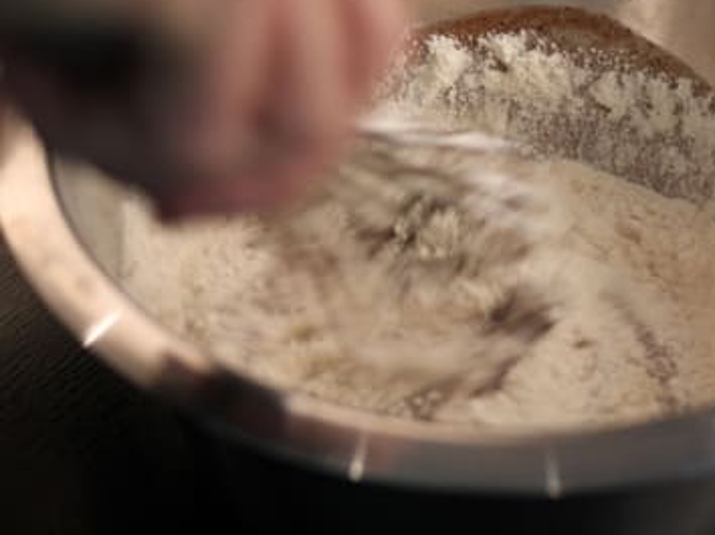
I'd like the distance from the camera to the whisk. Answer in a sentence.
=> The depth is 439mm.
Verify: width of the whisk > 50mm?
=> yes
